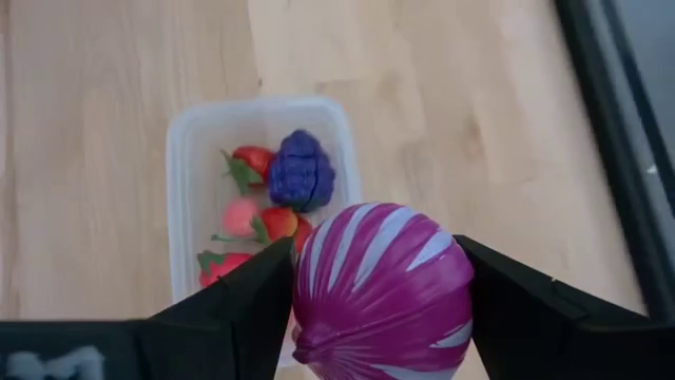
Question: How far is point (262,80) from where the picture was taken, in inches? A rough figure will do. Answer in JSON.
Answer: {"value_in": 11}

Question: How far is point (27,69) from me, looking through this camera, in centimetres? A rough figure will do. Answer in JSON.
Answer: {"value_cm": 27}

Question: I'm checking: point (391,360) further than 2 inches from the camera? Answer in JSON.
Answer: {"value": true}

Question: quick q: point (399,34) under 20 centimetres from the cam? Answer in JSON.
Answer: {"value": false}

